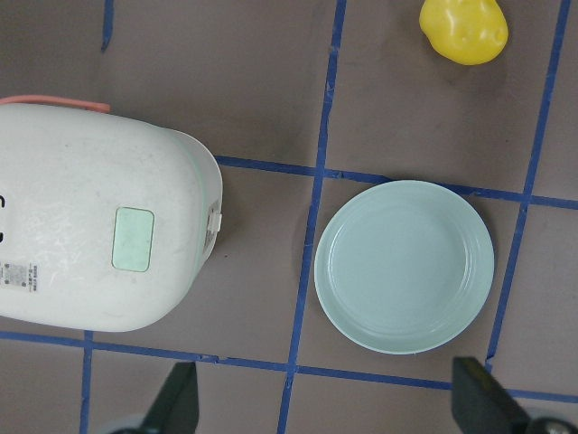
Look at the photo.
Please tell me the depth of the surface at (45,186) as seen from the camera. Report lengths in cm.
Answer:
It's roughly 28.5 centimeters from the lens.
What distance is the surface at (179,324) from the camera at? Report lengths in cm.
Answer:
50.0 centimeters.
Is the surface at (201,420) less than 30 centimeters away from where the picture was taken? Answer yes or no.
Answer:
No
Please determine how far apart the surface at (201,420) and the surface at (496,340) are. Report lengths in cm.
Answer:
approx 37.6 centimeters
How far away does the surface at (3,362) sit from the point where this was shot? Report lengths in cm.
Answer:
50.7 centimeters, roughly.
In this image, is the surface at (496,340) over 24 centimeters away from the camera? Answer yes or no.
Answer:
Yes
